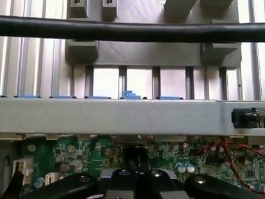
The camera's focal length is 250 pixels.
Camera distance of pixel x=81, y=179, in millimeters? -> 110 mm
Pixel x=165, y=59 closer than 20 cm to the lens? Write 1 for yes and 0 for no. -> 0
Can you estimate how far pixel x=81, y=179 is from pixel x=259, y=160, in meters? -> 0.231 m
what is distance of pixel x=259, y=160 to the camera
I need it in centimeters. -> 27.7 cm
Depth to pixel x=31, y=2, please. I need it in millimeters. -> 299 mm
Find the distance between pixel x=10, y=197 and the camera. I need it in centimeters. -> 19.6 cm
